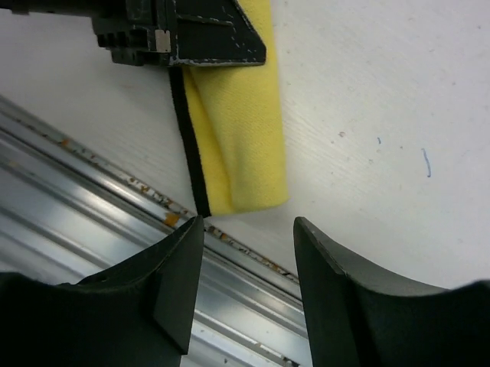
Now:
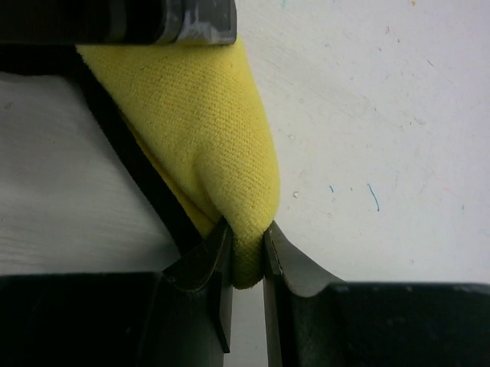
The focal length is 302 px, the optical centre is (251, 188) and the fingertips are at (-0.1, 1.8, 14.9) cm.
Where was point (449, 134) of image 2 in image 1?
out of view
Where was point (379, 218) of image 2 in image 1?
[428, 183]
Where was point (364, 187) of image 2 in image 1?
[418, 150]
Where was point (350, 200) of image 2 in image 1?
[397, 156]
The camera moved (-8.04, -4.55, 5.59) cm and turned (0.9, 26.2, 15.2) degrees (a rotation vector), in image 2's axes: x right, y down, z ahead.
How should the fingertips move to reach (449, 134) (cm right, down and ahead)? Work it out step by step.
Match in image 1: out of view, so can't triangulate
Depth by eye ~ 28.5 cm
Right of the camera ~ 19.0 cm
Down from the camera ~ -5.2 cm
Offset = (right, down, depth) - fingertips = (19.0, -5.2, 28.5) - (-0.1, 1.8, 14.9) = (19.1, -7.0, 13.6) cm
Between the fingers? no
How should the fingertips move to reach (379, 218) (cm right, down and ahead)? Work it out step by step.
Match in image 1: (428, 183)
Lens distortion: small
Corrected for the turn = (428, 183) rotated by (-0.9, -26.2, -15.2) degrees = (269, 165)
Parallax in x = 269 - 379 = -110 px
Pixels from centre = 269 - 251 = 18 px
Depth = (focal length * move right - pixels from centre * move ahead) / parallax = (302 * (-8.04) - 18 * 5.59) / (-110) = (-2428.08 - 100.62) / (-110) = -2528.7 / (-110) = 23.0 cm
Right of the camera = (x - centre x) * depth / focal length = (379 - 251) * 23.0 / 302 = 9.7 cm
Down from the camera = (y - centre y) * depth / focal length = (218 - 188) * 23.0 / 302 = 2.3 cm
Offset = (right, down, depth) - fingertips = (9.7, 2.3, 23.0) - (-0.1, 1.8, 14.9) = (9.8, 0.5, 8.1) cm
Between the fingers? no
